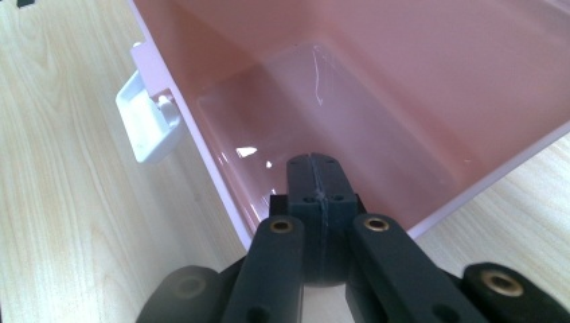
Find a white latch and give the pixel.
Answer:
(147, 123)

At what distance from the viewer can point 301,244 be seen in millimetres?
65

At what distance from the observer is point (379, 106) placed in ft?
0.816

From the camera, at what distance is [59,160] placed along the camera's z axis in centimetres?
25.6

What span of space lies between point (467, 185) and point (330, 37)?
176mm

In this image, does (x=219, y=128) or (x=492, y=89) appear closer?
(x=492, y=89)

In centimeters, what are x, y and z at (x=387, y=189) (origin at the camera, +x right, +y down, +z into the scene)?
(7.8, 2.1, 21.9)

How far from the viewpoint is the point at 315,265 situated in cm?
8.0

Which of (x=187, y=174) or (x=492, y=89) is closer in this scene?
(x=492, y=89)

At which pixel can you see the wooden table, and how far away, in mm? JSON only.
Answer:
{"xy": [61, 202], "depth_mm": 237}

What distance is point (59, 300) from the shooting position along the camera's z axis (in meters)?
0.201

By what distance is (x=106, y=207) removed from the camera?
0.231 metres

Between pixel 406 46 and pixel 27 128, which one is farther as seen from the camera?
pixel 27 128

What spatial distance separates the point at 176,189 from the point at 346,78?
175 mm

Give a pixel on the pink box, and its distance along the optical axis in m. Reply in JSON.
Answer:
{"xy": [416, 81], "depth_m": 0.225}

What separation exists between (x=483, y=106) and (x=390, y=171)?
0.074 metres

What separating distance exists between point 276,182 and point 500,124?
0.155m

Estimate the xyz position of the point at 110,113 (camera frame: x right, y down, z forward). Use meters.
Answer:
(-0.165, -0.045, 0.277)

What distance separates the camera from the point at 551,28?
0.444 feet

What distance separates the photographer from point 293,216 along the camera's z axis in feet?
0.263
